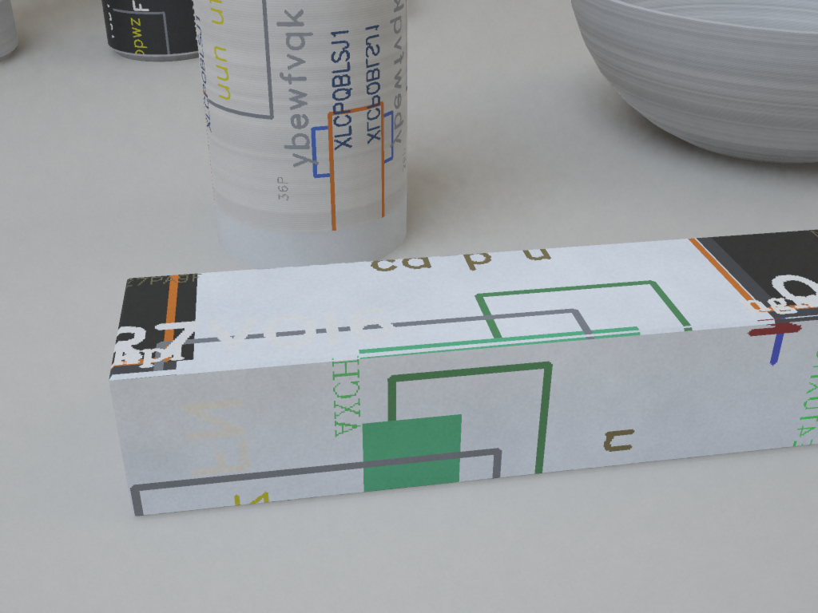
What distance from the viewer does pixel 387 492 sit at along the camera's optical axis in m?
0.222

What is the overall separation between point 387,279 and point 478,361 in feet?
0.118

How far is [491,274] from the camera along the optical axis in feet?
0.768

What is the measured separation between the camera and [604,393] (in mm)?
218

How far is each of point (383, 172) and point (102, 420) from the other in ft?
0.390

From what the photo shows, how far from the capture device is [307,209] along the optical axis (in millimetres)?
303

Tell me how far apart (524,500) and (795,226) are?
18.6 cm

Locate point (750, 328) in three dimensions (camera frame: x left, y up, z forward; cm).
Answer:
(-7.6, -0.5, 21.6)

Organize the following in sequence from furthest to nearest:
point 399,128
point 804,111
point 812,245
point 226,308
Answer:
point 804,111 > point 399,128 > point 812,245 > point 226,308

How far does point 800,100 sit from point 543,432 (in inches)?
7.70

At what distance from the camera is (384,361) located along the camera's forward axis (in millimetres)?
204

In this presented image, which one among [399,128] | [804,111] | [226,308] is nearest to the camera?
[226,308]

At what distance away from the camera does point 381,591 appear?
0.195 m

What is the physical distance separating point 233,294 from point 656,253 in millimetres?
106

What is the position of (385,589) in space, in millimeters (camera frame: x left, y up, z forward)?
(5, -58, 196)

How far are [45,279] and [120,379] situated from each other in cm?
13.0

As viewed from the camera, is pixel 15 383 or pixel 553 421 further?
pixel 15 383

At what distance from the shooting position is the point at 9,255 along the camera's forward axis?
0.325 m

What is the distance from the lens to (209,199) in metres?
0.366

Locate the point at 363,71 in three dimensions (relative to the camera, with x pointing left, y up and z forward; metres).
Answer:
(0.014, 0.070, 0.287)

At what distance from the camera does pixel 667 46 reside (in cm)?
35.6

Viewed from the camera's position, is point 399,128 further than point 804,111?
No

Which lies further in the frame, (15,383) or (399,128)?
(399,128)
